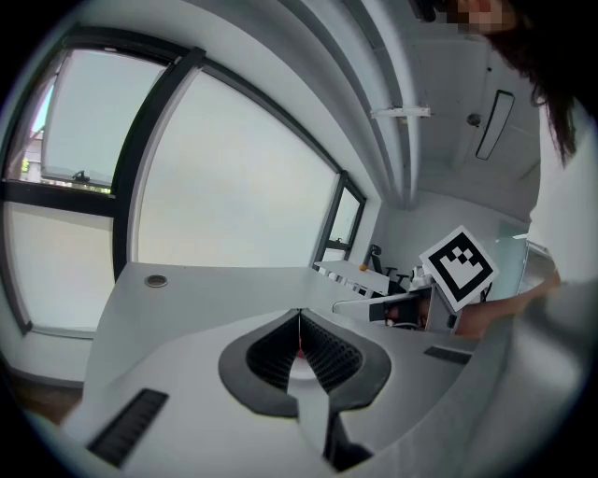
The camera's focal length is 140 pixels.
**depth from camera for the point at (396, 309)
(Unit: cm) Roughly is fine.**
Approximately 15 cm

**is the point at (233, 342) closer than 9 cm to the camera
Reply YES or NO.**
YES

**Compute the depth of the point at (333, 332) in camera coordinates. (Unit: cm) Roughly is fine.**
Approximately 7 cm

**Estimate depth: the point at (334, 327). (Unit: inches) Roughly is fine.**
Approximately 3 in

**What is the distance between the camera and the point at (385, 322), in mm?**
Approximately 152 mm

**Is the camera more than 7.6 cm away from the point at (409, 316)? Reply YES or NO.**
YES

